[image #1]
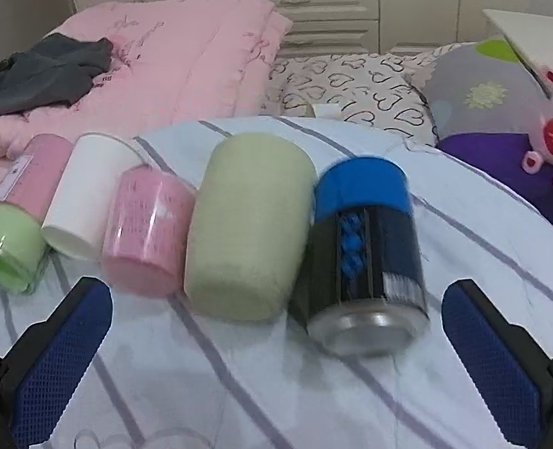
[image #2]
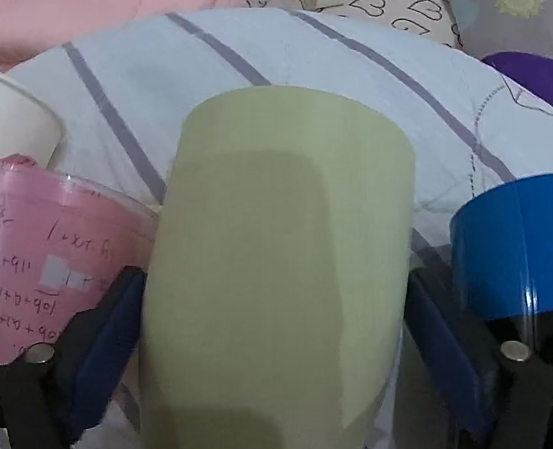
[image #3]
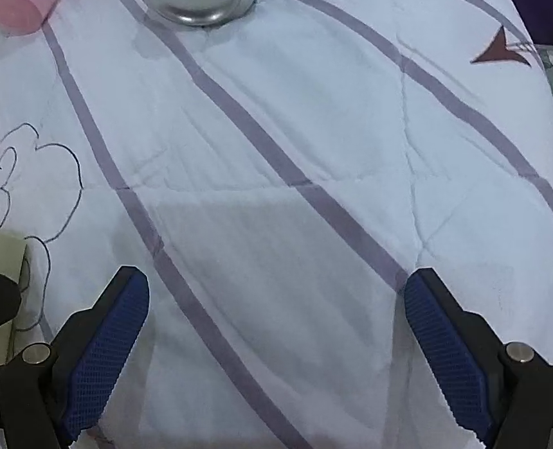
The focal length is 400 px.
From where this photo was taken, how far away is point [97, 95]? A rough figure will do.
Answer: about 7 inches
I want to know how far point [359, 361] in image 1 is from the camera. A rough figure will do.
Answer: about 9 inches
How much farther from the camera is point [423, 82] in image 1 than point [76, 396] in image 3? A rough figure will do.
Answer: 41 inches
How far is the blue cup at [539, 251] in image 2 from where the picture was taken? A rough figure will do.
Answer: about 4 inches
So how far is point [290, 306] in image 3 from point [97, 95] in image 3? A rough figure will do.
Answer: about 6 inches
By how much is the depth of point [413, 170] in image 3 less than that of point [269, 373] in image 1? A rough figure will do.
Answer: 3 inches
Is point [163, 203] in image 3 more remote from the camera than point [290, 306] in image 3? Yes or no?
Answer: yes
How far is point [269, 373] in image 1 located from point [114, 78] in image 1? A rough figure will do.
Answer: about 35 inches
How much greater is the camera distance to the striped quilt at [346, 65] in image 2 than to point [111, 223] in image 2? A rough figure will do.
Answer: about 3 inches
